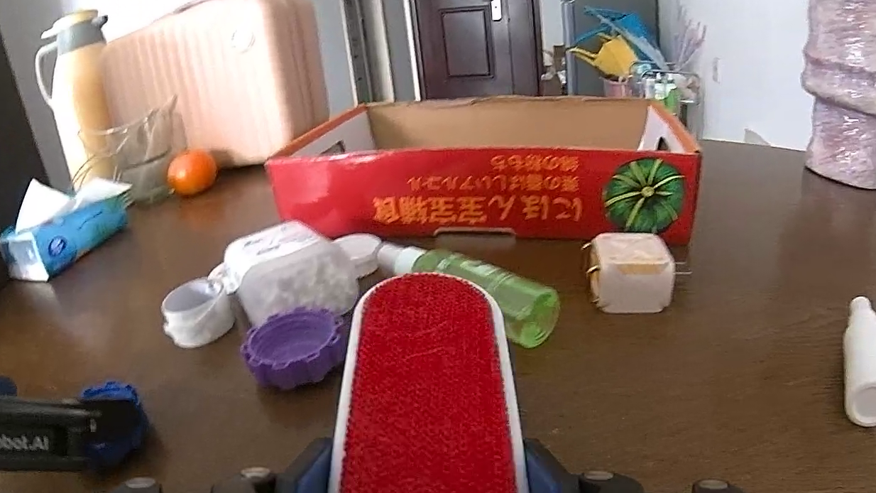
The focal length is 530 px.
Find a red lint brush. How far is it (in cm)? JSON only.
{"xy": [427, 490], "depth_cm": 11.8}
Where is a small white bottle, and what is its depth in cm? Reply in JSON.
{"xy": [869, 371], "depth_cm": 18.4}
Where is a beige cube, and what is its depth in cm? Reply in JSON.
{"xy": [629, 266], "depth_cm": 27.5}
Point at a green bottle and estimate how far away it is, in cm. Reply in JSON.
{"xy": [530, 307], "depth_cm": 25.7}
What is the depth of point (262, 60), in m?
0.56
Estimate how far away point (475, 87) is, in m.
4.53
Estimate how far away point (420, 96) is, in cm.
470.4
